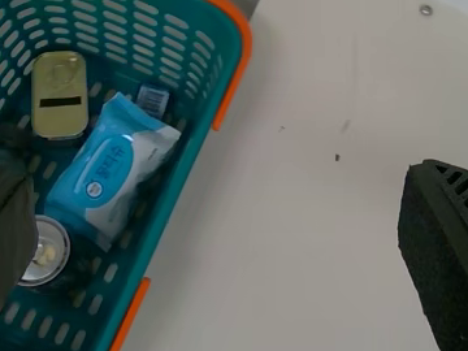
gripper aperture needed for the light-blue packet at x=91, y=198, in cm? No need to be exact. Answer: 7
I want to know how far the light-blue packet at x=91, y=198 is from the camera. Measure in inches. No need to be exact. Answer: 20
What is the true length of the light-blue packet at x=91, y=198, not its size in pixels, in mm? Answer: 143
